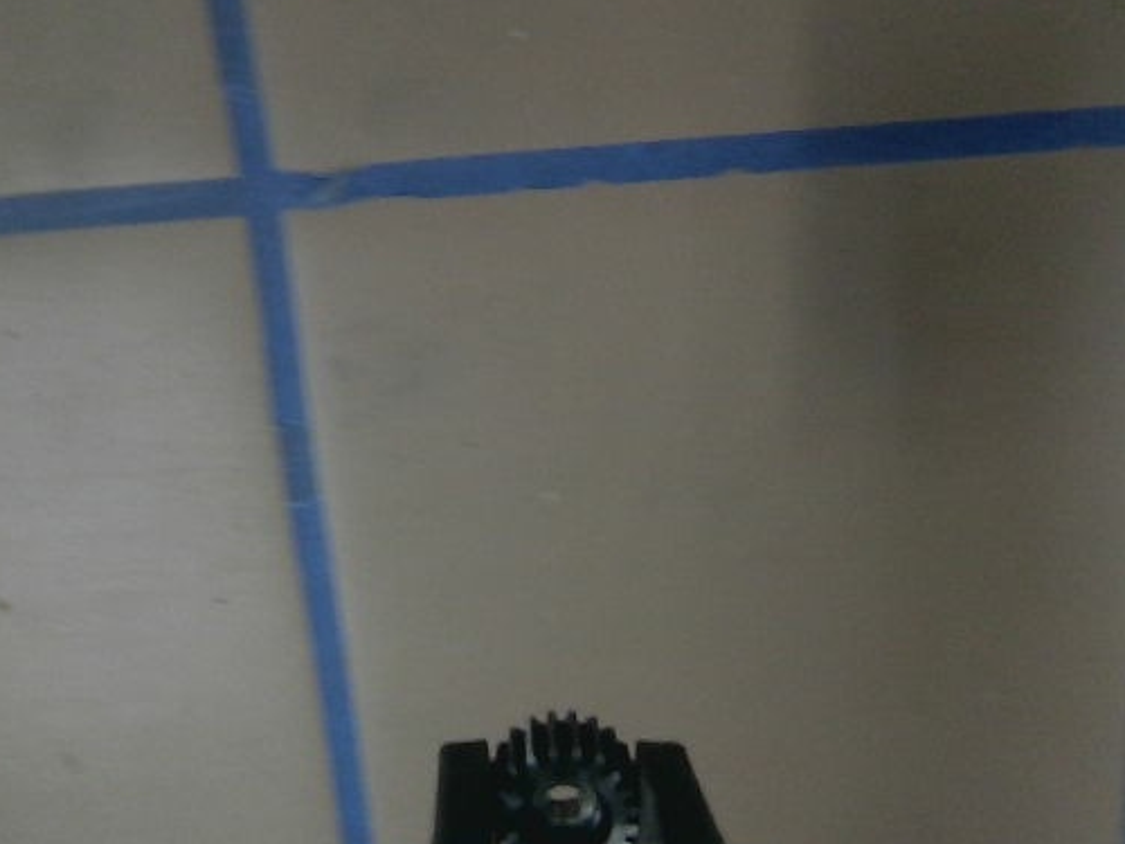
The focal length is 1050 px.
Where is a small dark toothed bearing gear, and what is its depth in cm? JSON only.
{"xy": [565, 779], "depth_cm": 14.2}
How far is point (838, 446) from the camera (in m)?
0.28
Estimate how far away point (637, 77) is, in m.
0.26
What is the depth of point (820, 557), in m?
0.29
